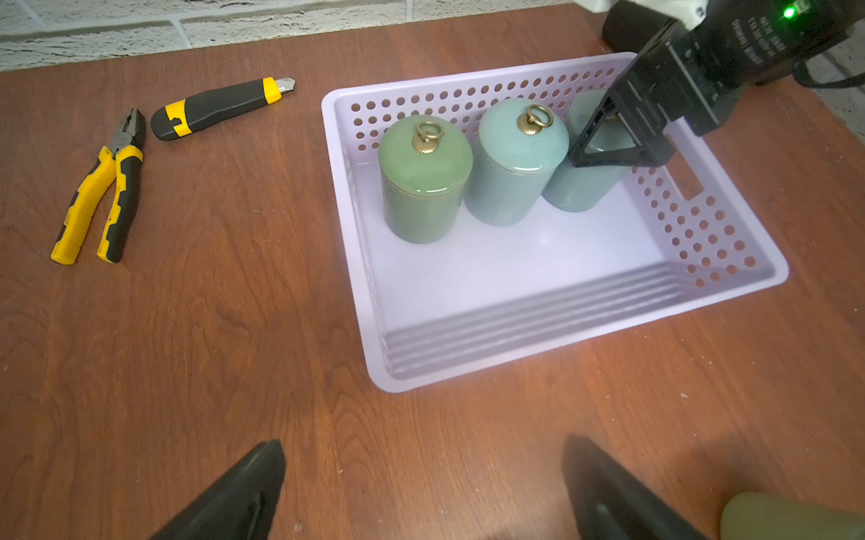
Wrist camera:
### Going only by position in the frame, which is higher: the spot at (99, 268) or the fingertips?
the spot at (99, 268)

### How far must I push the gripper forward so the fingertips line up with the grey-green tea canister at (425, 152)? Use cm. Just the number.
19.9

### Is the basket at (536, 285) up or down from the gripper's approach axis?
down

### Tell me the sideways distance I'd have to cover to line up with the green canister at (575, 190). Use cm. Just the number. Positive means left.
-15.4

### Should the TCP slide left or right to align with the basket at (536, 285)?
right

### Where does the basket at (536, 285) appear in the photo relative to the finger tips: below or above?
above

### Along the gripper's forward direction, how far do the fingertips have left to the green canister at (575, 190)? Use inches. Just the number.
10.0

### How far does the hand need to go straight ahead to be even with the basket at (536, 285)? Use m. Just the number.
0.211

